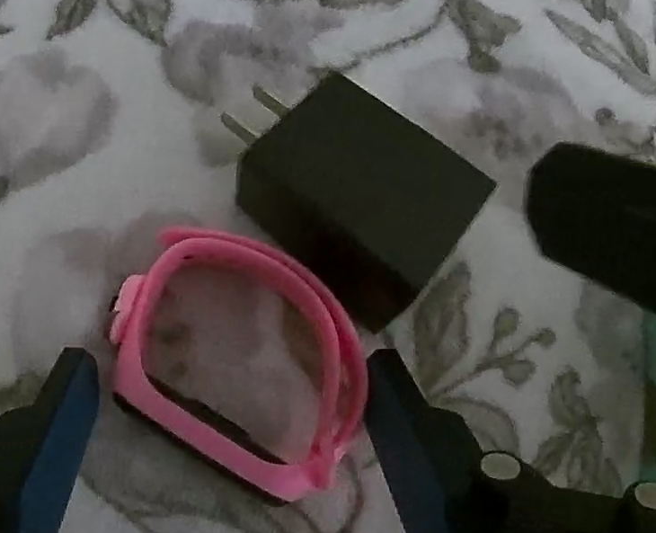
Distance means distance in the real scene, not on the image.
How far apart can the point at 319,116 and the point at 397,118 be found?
0.065 ft

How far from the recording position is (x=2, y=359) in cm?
11.7

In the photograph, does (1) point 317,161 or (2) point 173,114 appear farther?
(2) point 173,114

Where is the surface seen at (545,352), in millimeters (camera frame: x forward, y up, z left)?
(154, -26, -65)

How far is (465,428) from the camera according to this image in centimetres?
9.5

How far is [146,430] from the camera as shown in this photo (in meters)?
0.12

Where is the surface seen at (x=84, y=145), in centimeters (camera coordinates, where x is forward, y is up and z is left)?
(13.9, 3.3, 6.7)

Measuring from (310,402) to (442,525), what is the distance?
6.1 cm

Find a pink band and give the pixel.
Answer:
(237,384)

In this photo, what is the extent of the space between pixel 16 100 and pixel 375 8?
12.3cm

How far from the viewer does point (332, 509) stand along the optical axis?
127mm

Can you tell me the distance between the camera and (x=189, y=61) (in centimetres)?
15.5

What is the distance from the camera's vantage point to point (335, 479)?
0.421 feet

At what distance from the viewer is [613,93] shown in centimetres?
19.6

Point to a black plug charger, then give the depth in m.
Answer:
(363, 186), 0.124 m

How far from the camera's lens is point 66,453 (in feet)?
0.30

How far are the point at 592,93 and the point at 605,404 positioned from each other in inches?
4.55

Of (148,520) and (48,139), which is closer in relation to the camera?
(148,520)

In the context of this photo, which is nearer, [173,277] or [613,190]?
[613,190]
